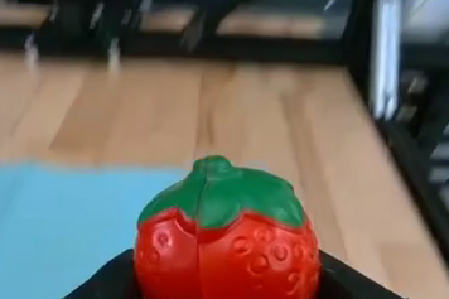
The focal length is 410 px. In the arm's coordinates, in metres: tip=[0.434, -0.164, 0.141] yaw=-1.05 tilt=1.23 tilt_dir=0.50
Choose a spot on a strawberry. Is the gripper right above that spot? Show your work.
Strawberry: at (226, 261)
Where the gripper would land: (224, 271)
Error right in the picture: about -0.004 m
Error up in the picture: about -0.019 m (as if seen from straight overhead; perspective puts the point's pixel above the landing spot)
Picture right, in the arm's axes = (cos(yaw), sin(yaw)) = (cos(-1.05), sin(-1.05)) = (0.498, -0.867)
Picture up, in the arm's axes = (-sin(yaw), cos(yaw)) = (0.867, 0.498)
Move = error right * picture right + error up * picture up = -0.004 * (0.498, -0.867) + (-0.019) * (0.867, 0.498) = (-0.018, -0.006) m
New position = tip + move = (0.434, -0.164) + (-0.018, -0.006) = (0.416, -0.170) m
Length of the move = sqrt((-0.018)^2 + (-0.006)^2) = 0.019 m
Lined up (within 0.02 m)? 0.019 < 0.02, so yes
